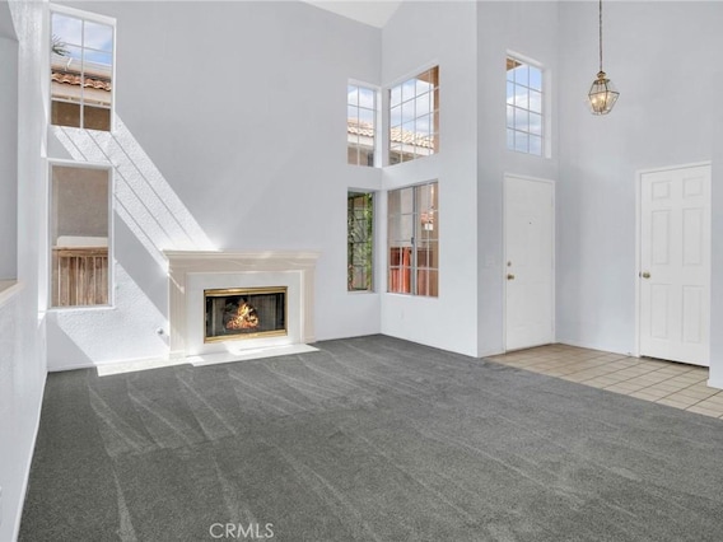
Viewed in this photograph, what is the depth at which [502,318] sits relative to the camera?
17.3 ft

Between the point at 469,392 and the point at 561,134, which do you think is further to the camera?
the point at 561,134

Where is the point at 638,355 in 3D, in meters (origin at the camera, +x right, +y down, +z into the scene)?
(3.16, 0.97, 5.05)

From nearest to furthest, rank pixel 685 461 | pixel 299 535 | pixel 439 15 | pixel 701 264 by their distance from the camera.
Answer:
pixel 299 535 → pixel 685 461 → pixel 701 264 → pixel 439 15

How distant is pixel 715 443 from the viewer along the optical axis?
277 centimetres

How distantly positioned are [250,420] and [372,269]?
380cm

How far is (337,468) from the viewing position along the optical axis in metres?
2.44

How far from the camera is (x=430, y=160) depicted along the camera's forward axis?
18.7 feet

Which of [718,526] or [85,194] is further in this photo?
[85,194]

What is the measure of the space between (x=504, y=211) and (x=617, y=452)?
3207 millimetres

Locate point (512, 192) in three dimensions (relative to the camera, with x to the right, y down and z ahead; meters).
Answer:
(1.83, -0.95, 5.38)

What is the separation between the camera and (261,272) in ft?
18.2

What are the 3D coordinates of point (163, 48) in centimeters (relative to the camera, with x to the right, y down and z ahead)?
(-219, -245, 495)

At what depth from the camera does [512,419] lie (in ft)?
10.4

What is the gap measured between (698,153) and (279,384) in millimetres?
4778

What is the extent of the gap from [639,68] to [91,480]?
6.26m

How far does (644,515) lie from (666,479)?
1.49ft

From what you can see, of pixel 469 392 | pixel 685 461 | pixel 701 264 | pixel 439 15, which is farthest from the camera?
pixel 439 15

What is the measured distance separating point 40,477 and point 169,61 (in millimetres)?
4342

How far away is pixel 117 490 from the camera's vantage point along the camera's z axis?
7.31 feet

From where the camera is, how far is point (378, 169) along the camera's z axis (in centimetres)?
656

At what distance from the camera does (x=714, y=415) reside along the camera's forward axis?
327cm
